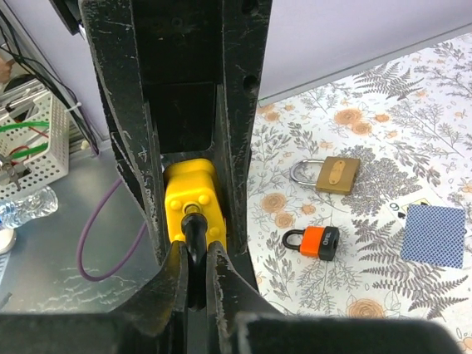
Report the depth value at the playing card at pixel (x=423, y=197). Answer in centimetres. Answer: 47.9 centimetres.
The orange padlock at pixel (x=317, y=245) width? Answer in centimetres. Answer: 3.9 centimetres.
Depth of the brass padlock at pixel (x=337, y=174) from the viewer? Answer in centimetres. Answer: 53.2 centimetres.
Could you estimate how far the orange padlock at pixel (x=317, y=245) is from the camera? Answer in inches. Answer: 18.3 inches.
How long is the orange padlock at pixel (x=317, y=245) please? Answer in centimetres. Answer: 7.4 centimetres.
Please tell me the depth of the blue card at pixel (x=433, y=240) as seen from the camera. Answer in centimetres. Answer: 43.7 centimetres.
